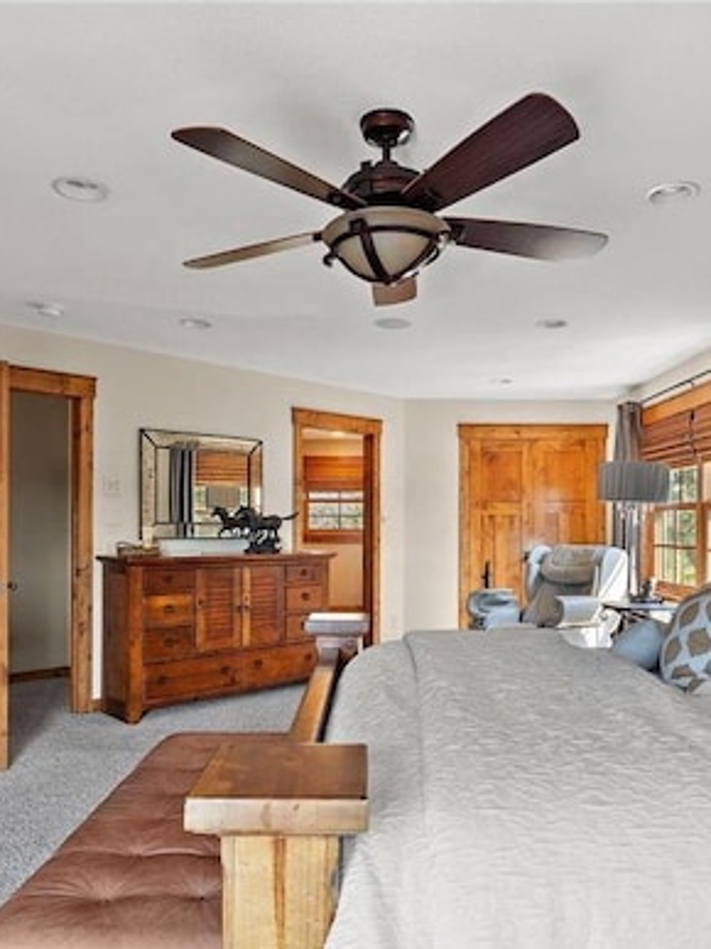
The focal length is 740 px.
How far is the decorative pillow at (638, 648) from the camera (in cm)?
240.8
